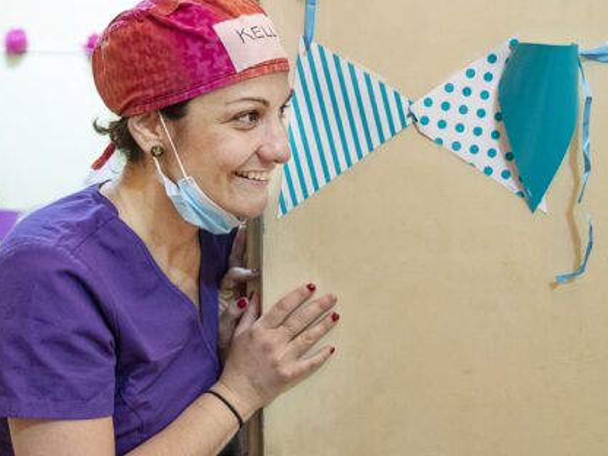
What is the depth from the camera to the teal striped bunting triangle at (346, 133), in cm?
105.5
